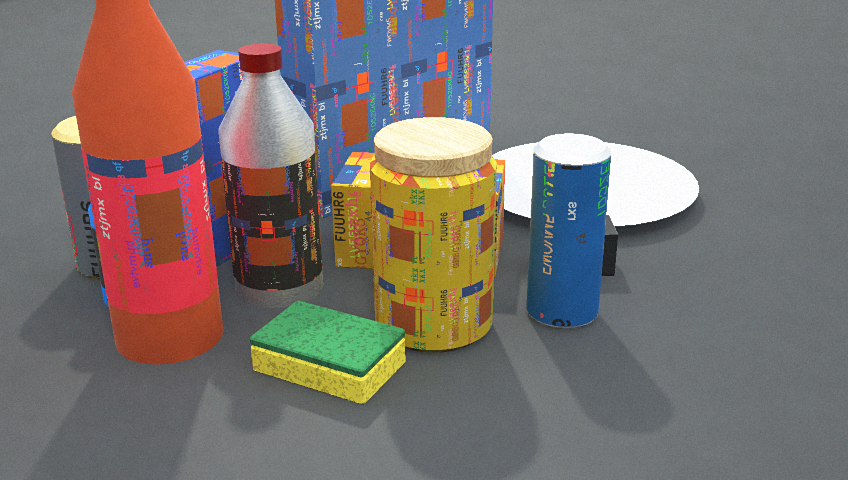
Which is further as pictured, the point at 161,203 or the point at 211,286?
the point at 211,286

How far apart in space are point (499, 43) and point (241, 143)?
818 mm

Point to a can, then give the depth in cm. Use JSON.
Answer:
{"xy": [567, 229], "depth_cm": 66.5}

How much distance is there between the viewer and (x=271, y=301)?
28.86 inches

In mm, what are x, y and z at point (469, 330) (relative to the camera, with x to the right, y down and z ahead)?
(31, 63, 672)

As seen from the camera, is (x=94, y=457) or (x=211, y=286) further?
(x=211, y=286)

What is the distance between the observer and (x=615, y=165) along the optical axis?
97.3 cm

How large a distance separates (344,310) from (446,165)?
0.561 feet

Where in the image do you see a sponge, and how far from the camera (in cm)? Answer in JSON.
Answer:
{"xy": [329, 351], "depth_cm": 63.0}

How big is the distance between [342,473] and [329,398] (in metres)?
0.08

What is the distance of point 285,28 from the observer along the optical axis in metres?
0.83

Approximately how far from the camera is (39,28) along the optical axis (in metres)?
1.53

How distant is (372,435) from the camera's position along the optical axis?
595mm

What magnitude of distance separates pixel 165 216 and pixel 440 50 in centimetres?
38.1

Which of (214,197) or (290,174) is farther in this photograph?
(214,197)

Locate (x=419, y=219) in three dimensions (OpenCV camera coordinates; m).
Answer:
(-0.003, -0.013, 0.627)

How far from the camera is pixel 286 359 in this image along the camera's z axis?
0.64 m

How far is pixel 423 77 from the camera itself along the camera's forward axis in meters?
0.91

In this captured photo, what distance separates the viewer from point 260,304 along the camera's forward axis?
0.74 metres
